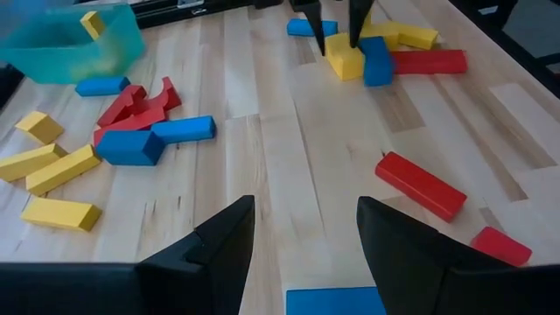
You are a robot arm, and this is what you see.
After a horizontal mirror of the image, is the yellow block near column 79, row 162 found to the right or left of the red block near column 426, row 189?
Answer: Right.
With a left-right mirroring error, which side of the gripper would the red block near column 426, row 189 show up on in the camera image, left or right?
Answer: Left.
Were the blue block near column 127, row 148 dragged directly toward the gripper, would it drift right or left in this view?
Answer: Right.
